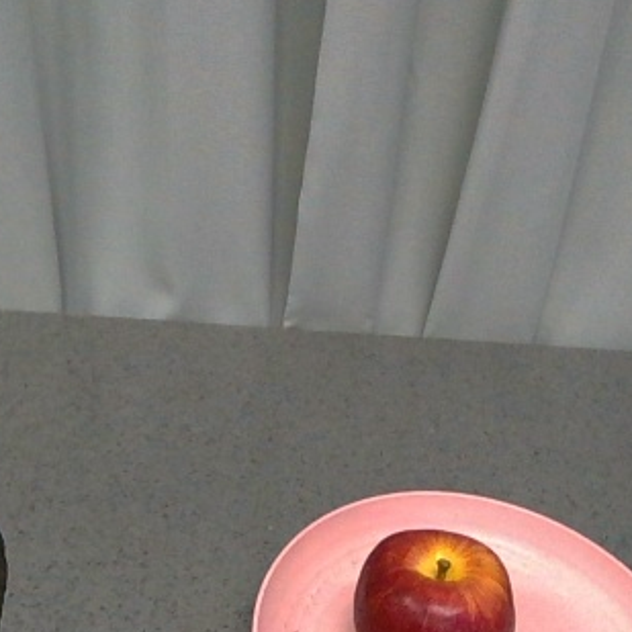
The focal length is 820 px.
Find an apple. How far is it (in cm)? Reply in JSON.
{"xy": [434, 596], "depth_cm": 37.7}
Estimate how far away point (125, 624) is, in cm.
44.3
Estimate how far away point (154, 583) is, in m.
0.470
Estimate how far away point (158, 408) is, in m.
0.617
